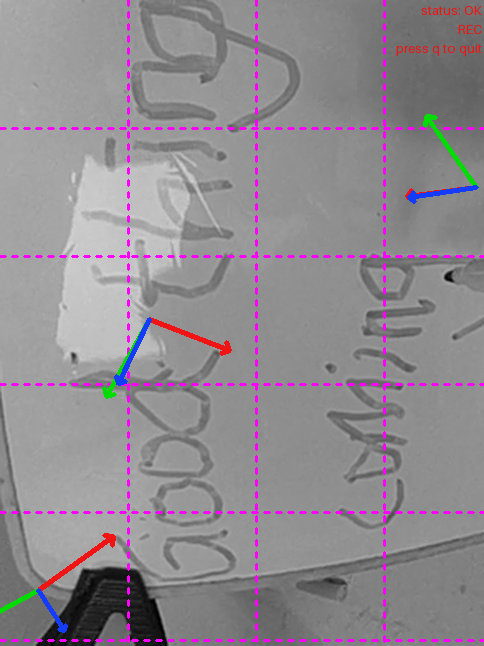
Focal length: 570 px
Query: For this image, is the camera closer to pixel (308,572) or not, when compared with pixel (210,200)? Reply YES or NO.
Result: NO
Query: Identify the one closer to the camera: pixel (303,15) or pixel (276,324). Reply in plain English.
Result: Pixel (303,15) is closest.
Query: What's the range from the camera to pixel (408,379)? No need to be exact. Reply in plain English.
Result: Its depth is about 185 millimeters.
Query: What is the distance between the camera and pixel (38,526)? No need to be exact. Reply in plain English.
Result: 177 millimeters.
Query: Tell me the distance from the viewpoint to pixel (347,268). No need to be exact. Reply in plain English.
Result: Estimated at 168 millimeters.
